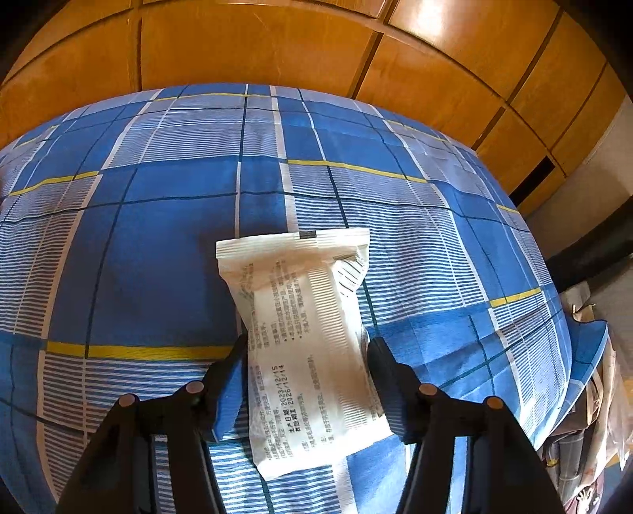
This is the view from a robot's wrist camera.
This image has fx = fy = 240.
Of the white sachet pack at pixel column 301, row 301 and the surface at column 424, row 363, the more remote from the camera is the surface at column 424, row 363.
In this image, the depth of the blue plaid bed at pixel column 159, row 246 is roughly 13.1 centimeters.
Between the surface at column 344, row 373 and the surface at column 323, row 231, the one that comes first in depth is the surface at column 344, row 373.
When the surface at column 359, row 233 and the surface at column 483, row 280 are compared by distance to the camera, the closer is the surface at column 359, row 233.
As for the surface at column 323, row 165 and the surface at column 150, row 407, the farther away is the surface at column 323, row 165.
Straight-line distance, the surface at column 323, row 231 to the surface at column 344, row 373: 7.3 centimeters.
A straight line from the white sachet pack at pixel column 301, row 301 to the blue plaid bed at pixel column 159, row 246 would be 9.7 centimeters long.
